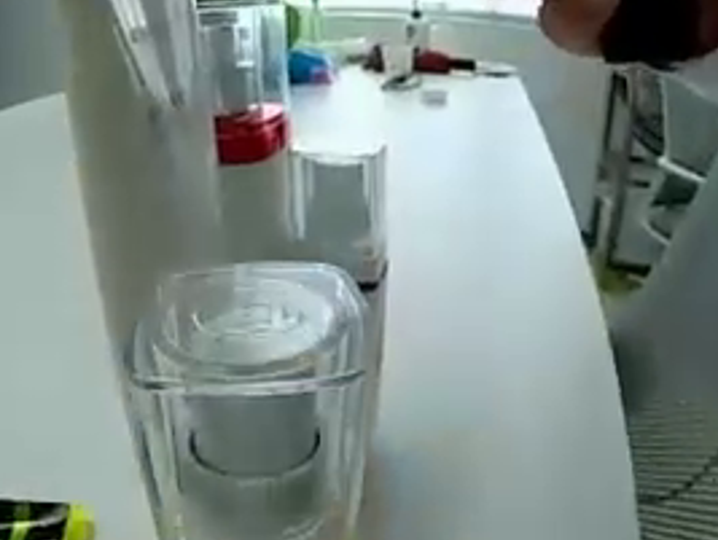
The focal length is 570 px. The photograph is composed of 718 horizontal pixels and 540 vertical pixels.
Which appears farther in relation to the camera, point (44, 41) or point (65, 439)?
point (44, 41)

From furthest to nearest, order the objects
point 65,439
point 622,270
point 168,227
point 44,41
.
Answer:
point 44,41 > point 622,270 > point 65,439 > point 168,227

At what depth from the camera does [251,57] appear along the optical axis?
0.163m

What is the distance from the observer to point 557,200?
0.520 meters

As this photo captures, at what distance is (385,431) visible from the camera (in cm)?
23.4

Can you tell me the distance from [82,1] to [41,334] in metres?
0.249

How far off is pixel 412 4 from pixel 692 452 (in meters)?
2.298

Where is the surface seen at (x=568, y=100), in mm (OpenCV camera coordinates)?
(879, -691, 2169)

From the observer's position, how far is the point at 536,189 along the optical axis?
550mm

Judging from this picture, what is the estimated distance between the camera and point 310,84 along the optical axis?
1.169 m

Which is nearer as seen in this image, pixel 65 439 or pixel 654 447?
pixel 65 439

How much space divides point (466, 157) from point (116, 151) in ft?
1.890

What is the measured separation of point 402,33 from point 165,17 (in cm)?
228.7

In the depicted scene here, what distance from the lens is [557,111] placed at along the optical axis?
2.196 m

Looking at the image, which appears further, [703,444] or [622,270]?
[622,270]

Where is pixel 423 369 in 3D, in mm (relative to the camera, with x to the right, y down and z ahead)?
(32, 48, 274)

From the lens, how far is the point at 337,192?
0.548 ft

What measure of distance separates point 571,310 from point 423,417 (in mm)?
142

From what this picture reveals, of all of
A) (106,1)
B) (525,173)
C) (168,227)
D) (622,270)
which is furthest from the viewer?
(622,270)

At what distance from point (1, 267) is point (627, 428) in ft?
1.379

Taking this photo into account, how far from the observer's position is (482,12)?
214.4 cm

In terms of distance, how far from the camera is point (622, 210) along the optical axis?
200.2 cm

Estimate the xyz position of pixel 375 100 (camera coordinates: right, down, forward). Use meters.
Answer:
(0.035, -0.298, 0.983)
